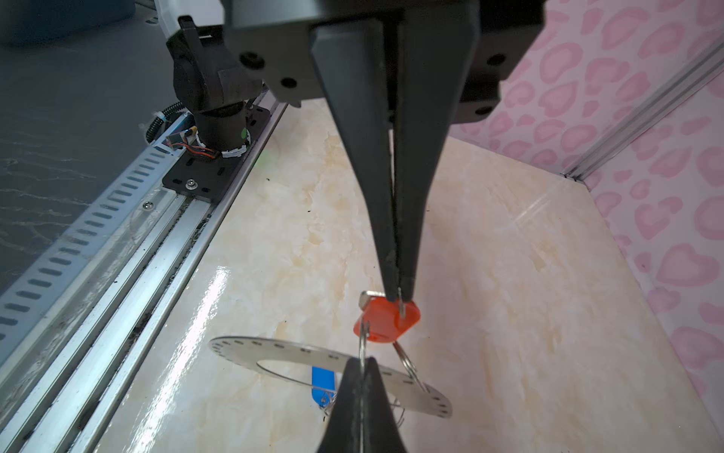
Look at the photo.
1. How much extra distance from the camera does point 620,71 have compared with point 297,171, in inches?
4.5
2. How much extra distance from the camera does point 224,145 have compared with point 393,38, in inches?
10.9
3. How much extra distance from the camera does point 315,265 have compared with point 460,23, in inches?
10.0
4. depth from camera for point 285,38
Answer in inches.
2.9
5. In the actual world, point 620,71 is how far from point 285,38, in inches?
29.0
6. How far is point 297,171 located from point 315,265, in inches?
6.0
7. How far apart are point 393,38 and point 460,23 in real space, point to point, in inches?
0.7
